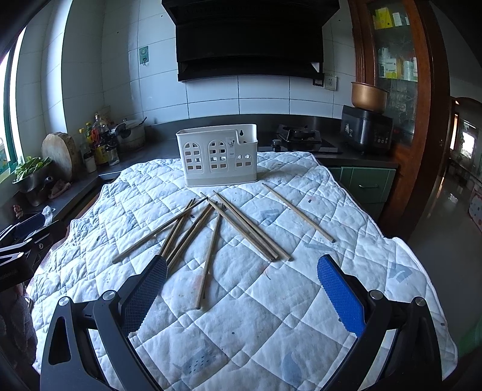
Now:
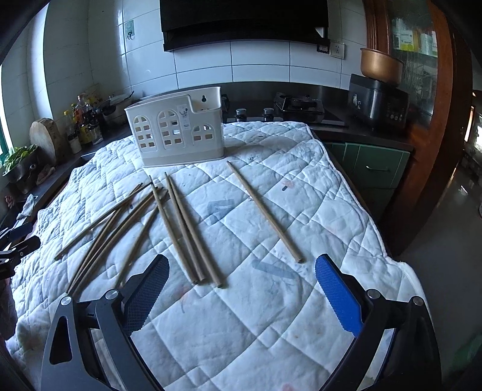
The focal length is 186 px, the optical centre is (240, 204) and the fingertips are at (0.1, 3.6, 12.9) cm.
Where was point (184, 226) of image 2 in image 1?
[249, 226]
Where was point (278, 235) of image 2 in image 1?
[314, 228]
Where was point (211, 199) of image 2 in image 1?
[261, 209]
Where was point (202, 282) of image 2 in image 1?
[276, 259]
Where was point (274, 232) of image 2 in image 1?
[312, 227]
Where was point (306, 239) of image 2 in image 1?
[332, 229]
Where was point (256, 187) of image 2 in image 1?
[290, 200]
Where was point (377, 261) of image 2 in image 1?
[378, 238]
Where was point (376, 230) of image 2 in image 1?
[375, 223]
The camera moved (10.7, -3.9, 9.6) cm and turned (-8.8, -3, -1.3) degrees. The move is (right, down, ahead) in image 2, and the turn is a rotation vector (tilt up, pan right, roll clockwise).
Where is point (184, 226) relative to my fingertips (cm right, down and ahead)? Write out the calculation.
Same point in image 1: (249, 226)
Lens distortion: small
Corrected for the turn = (249, 226) rotated by (8.8, 3, 1.3) degrees = (259, 198)
Disparity in x = 259 - 184 = 75 px
Pixels from centre = 259 - 240 = 19 px
Depth = (focal length * move right - pixels from centre * move ahead) / disparity = (186 * 10.7 - 19 * 9.6) / 75 = (1990.2 - 182.4) / 75 = 1807.8 / 75 = 24.1 cm
Right of the camera ≈ -7.4 cm
Down from the camera ≈ 2.8 cm
From the fingertips = (right, down, depth) - fingertips = (-7.4, 2.8, 24.1) - (0.1, 3.6, 12.9) = (-7.5, -0.8, 11.2) cm
Between the fingers? no
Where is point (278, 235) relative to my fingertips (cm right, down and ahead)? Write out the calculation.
Same point in image 1: (314, 228)
Lens distortion: too large to triangulate
Depth by eye ≈ 22.1 cm
Right of the camera = (x - centre x) * depth / focal length = (278 - 240) * 22.1 / 186 = 4.5 cm
Down from the camera = (y - centre y) * depth / focal length = (235 - 204) * 22.1 / 186 = 3.7 cm
From the fingertips = (right, down, depth) - fingertips = (4.5, 3.7, 22.1) - (0.1, 3.6, 12.9) = (4.4, 0.1, 9.2) cm
Between the fingers? no
